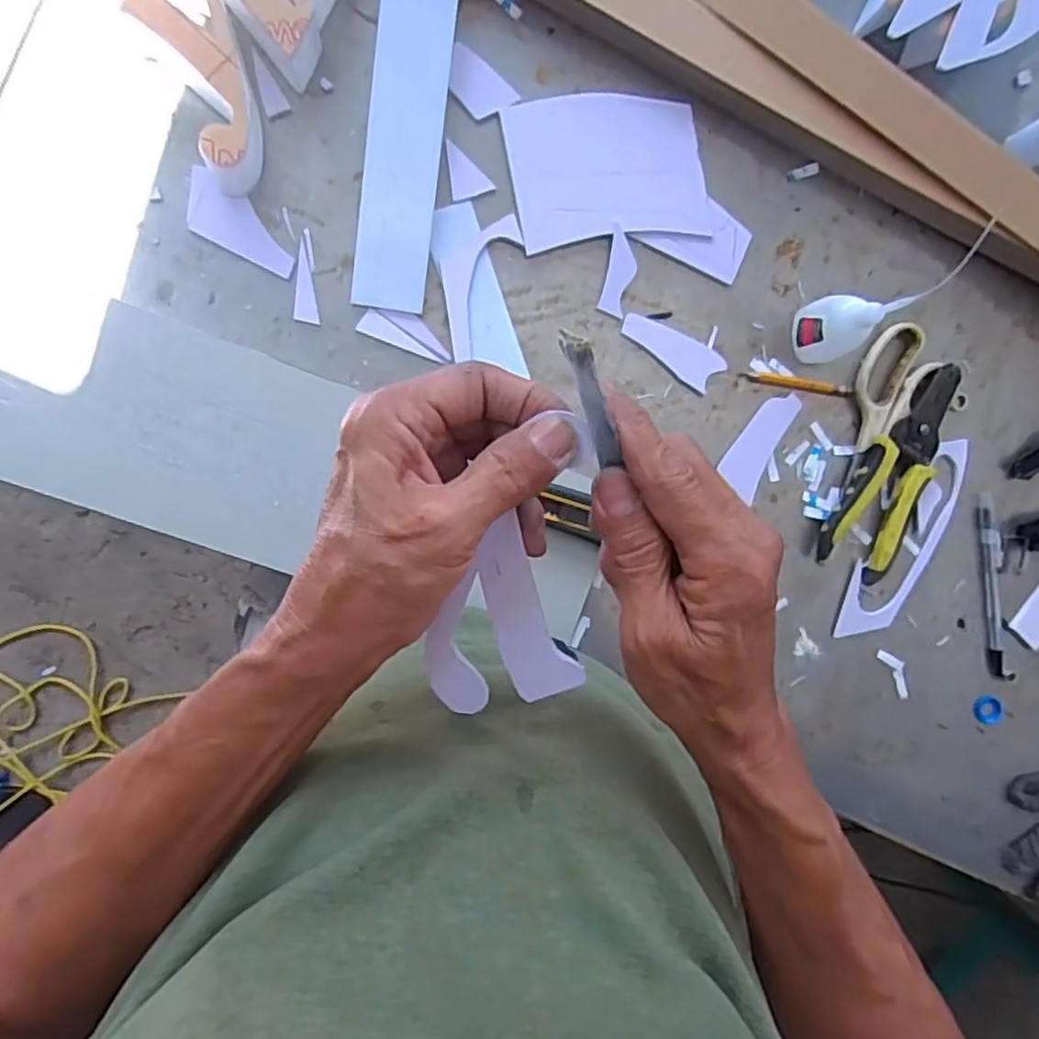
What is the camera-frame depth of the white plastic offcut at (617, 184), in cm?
49.0
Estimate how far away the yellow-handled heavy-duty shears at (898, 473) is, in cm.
52.8
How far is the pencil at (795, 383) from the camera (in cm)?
51.9
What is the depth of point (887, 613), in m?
0.538
